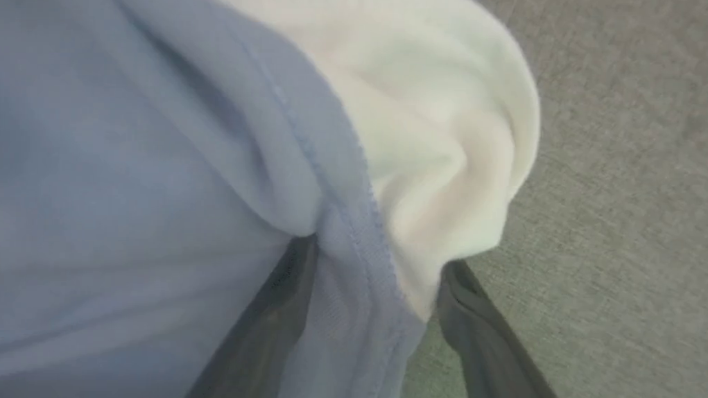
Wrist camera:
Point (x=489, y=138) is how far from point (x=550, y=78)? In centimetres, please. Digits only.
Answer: 2.3
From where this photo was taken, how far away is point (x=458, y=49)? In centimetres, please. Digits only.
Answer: 9.2
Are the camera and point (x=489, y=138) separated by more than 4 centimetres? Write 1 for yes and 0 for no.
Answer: 1
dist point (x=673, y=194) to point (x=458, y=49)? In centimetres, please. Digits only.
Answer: 7.3
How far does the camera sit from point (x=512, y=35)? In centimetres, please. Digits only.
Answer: 9.1
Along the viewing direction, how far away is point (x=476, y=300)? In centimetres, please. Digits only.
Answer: 8.0
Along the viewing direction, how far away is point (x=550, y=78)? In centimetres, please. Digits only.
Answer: 9.2
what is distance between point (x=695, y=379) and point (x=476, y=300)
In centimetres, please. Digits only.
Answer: 7.8
